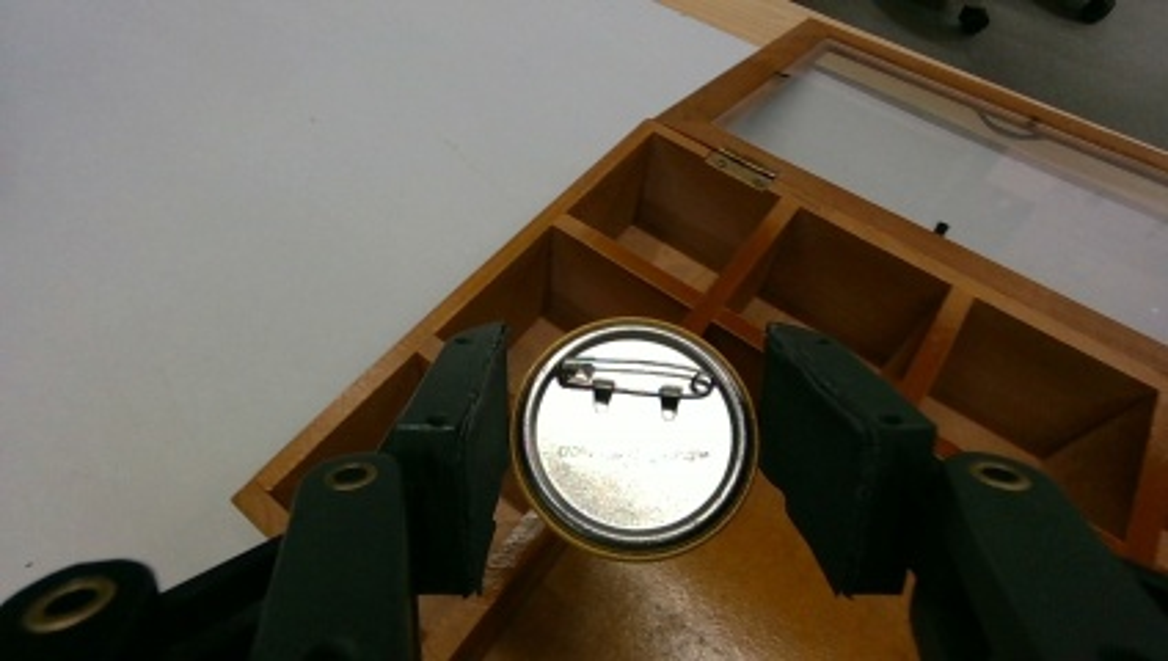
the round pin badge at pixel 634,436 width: 36 mm
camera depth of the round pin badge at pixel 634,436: 89 mm
